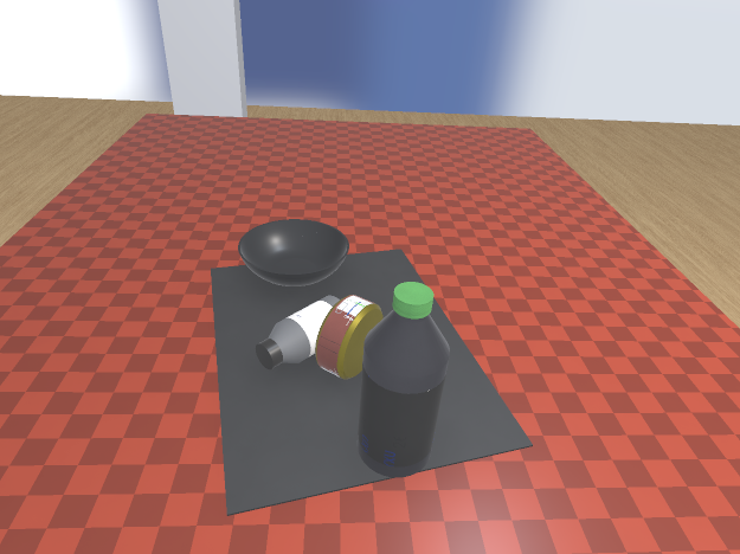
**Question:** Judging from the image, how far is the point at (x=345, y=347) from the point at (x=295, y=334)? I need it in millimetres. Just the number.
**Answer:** 65

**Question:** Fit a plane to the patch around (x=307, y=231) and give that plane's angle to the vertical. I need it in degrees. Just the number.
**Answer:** 30

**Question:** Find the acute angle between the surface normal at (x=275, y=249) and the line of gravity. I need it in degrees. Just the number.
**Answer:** 40

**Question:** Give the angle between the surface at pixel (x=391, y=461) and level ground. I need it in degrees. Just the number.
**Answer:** 90

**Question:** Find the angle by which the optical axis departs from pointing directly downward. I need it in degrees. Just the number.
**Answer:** 57

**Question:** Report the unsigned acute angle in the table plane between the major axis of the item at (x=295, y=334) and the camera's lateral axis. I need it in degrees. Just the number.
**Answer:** 47

